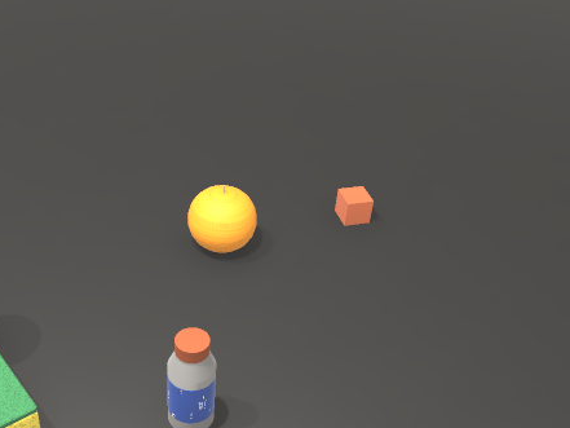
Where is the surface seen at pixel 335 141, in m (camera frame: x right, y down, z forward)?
(0.074, -0.106, 1.121)

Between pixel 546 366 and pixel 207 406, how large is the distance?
14.24 inches

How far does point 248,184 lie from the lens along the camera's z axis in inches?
39.72

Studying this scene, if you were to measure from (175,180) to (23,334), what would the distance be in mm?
323

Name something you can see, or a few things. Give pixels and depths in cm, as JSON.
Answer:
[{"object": "bottle", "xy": [191, 382], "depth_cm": 63.1}, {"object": "cube", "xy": [353, 206], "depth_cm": 93.6}]

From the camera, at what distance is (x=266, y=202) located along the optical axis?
3.210 ft

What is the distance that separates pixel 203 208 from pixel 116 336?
6.92 inches

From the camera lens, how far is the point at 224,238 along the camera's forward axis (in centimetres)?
84.5

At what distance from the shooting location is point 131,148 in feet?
3.466

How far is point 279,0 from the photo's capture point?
5.130 feet

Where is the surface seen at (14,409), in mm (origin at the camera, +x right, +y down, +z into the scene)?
(-231, 166, 628)

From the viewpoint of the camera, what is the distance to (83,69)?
1240 mm

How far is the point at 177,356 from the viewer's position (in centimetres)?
62.8

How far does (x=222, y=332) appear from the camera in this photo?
0.779 meters
